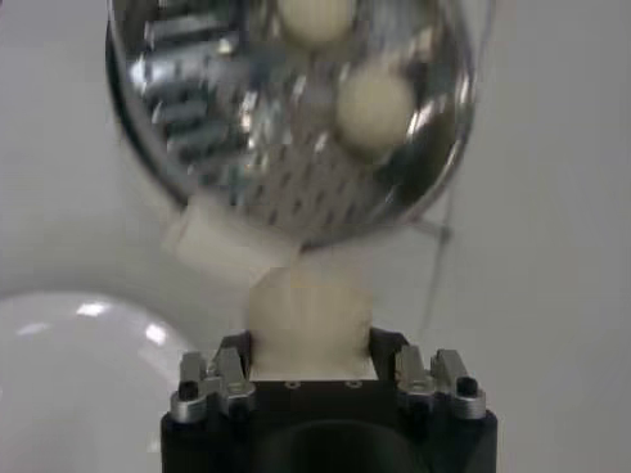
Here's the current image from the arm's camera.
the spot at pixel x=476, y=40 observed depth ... 702 mm
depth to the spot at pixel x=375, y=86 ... 370 mm
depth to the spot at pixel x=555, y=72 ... 604 mm
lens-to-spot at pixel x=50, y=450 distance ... 386 mm
